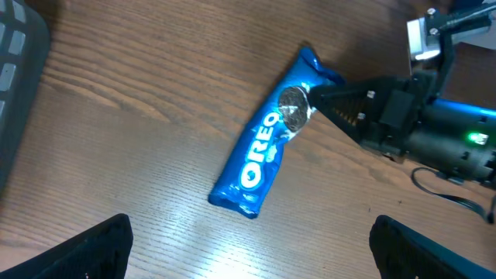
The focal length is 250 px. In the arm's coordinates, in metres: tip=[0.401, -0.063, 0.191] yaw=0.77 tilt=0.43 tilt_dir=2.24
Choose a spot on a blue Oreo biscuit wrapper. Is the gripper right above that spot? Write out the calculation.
Blue Oreo biscuit wrapper: pixel (243, 184)
Where the gripper would land: (241, 166)
Offset right in the picture ≈ 0.002 m
Offset up in the picture ≈ -0.020 m
Picture right, in the arm's axes = (cos(yaw), sin(yaw)) = (cos(0.77), sin(0.77)) = (0.718, 0.696)
Picture up, in the arm's axes = (-sin(yaw), cos(yaw)) = (-0.696, 0.718)
Move = offset right · picture right + offset up · picture up = 0.002 · (0.718, 0.696) + (-0.020) · (-0.696, 0.718) = (0.015, -0.013) m
New position = tip + move = (0.401, -0.063) + (0.015, -0.013) = (0.416, -0.076) m
Length of the move = √(0.015² + (-0.013)²) = 0.01985 m
Lined up (within 0.02 m)? 0.01985 < 0.02, so yes
